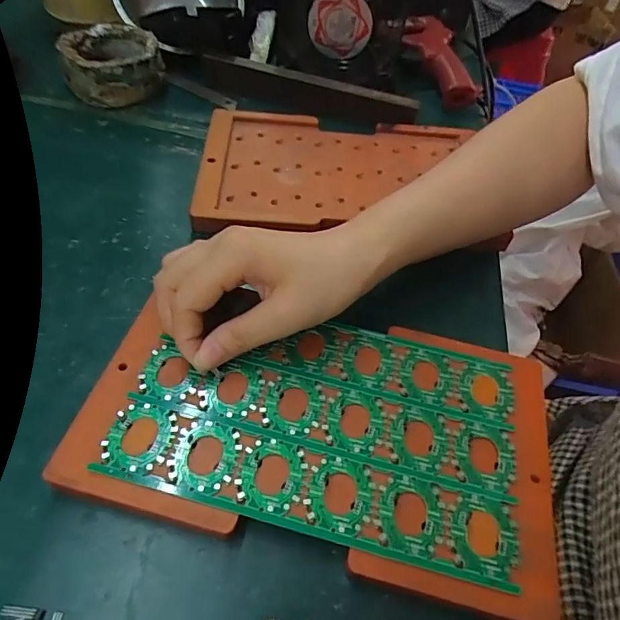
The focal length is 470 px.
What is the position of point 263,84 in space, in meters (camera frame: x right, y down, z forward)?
(-0.044, -0.213, 0.447)

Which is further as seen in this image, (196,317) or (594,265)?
(594,265)

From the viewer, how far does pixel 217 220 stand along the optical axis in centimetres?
33.9

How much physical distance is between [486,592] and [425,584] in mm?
27

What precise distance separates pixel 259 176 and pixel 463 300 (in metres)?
0.185

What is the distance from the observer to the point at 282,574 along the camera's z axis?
217mm

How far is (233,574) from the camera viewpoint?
8.49 inches

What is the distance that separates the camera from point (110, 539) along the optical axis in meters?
0.220

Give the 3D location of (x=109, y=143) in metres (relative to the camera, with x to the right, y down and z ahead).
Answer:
(-0.166, -0.138, 0.392)

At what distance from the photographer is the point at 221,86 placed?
0.458 meters

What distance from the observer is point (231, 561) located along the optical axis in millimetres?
219

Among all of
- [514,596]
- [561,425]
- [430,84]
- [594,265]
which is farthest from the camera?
[594,265]

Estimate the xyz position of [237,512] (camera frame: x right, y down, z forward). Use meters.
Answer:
(-0.034, 0.094, 0.219)

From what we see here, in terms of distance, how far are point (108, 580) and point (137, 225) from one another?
0.745ft

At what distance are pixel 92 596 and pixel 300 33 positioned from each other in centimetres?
46.8

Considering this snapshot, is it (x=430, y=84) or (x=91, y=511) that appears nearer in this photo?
(x=91, y=511)

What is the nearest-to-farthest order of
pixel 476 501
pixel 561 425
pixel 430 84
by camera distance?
1. pixel 476 501
2. pixel 561 425
3. pixel 430 84

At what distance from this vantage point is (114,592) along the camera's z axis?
20.8 cm

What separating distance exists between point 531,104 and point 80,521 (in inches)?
14.28

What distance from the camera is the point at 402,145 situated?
41.9 cm

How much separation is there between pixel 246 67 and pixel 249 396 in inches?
13.10

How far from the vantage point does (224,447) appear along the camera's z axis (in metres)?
0.237

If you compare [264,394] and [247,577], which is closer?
[247,577]
